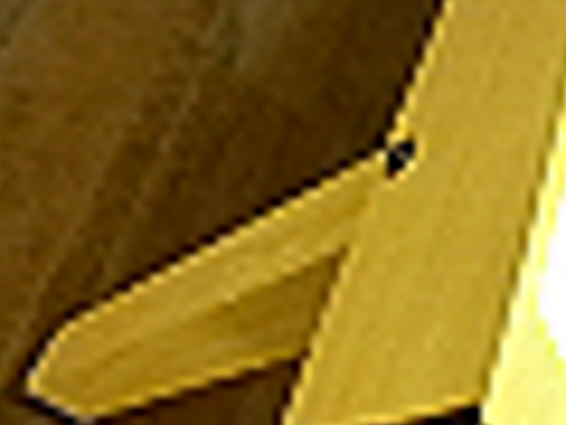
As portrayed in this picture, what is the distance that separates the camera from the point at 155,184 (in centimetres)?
116.2

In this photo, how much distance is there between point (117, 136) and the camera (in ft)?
3.800

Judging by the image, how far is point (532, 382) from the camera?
0.306 metres

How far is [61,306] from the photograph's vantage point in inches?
41.09

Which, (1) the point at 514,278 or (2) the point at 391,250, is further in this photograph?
(2) the point at 391,250

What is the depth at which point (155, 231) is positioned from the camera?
113.9 centimetres

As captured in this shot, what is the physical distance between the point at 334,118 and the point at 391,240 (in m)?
0.951

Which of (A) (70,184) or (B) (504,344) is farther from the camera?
(A) (70,184)

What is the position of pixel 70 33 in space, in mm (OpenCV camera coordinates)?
(-266, -227, 1179)

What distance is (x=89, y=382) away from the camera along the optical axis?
83.8cm

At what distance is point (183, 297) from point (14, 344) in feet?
1.308

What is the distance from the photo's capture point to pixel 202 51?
127.0cm

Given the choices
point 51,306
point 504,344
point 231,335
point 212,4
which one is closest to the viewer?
point 504,344

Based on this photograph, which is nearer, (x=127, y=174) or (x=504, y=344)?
(x=504, y=344)

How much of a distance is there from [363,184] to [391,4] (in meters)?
1.060

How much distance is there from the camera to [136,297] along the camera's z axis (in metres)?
0.785

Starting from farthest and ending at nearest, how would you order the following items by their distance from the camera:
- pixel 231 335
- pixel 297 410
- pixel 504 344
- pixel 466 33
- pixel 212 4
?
pixel 212 4 → pixel 231 335 → pixel 466 33 → pixel 297 410 → pixel 504 344

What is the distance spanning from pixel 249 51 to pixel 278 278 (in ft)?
2.676

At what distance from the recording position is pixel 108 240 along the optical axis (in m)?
1.102

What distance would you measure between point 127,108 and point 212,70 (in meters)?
0.150

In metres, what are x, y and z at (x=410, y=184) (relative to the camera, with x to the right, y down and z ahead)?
(0.065, -0.014, 0.434)

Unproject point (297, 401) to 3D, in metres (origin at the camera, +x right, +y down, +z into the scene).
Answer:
(0.007, 0.087, 0.394)

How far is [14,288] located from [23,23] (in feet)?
1.125
